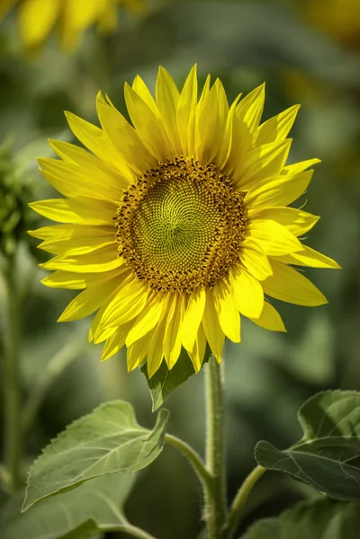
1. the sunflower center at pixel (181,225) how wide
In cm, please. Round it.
approximately 9 centimeters
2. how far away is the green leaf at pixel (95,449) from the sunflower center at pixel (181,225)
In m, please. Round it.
approximately 0.15 meters
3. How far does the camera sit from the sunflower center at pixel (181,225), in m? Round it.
approximately 0.81 meters
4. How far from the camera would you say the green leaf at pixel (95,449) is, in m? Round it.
approximately 0.82 meters
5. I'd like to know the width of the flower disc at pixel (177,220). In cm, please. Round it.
approximately 19 centimeters
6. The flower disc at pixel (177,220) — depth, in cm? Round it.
approximately 82 centimeters
